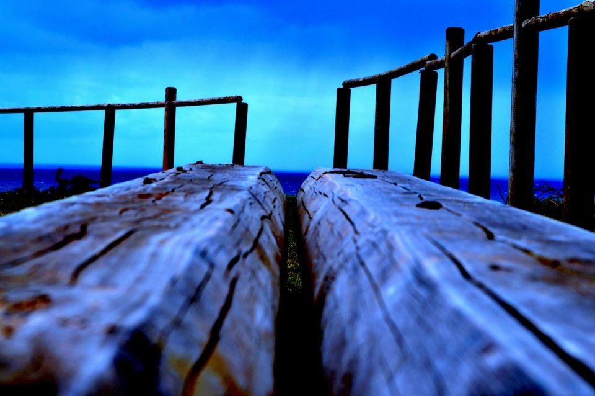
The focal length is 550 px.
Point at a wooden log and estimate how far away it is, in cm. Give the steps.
Position in the image: (452, 110)
Edges: (450, 186), (455, 27)
Span in the image = √((455 − 450)² + (186 − 27)²) = 159 px
Physical span ≈ 105.0 cm
Distance = focal length × physical span / span in the image = 550 × 105.0 / 159 = 363.2 cm
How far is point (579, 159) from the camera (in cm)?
276.3
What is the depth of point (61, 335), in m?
1.253
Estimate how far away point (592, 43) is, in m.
2.732
